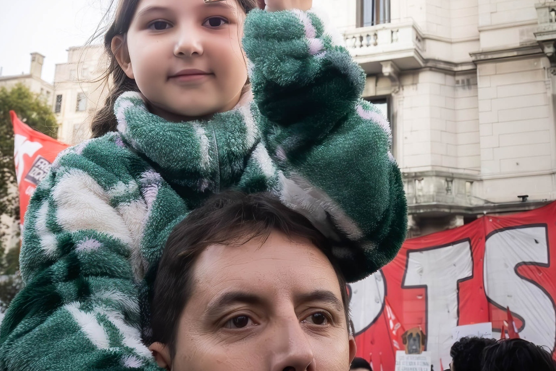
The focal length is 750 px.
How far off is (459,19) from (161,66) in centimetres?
1880

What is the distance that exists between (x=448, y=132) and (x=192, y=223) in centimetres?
1815

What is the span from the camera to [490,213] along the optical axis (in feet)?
59.4

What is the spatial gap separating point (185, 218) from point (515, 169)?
17516 mm

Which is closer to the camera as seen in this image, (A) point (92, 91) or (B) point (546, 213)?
(A) point (92, 91)

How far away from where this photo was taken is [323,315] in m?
1.54

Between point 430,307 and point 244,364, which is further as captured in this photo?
point 430,307

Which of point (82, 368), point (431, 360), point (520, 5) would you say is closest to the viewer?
point (82, 368)

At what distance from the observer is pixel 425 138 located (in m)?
18.8

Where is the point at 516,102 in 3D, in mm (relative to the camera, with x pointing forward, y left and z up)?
(18462, -5897, 2066)

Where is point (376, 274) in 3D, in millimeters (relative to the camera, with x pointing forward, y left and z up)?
(12575, -1635, -1475)

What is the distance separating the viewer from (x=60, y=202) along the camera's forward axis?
1.66 m

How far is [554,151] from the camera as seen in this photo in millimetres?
17821

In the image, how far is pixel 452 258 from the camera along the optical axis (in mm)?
11294

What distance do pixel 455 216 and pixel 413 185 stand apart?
123cm

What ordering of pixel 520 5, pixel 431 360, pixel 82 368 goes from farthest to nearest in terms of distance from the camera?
pixel 520 5 → pixel 431 360 → pixel 82 368

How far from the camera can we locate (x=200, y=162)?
5.98ft

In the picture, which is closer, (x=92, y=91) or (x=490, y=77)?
(x=92, y=91)

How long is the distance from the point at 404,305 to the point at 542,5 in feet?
33.2

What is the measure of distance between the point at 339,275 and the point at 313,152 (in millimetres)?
313

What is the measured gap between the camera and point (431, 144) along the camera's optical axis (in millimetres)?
18707

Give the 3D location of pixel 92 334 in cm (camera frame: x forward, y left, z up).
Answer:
(144, 35, -28)

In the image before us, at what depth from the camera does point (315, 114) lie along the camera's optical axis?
1.61 meters
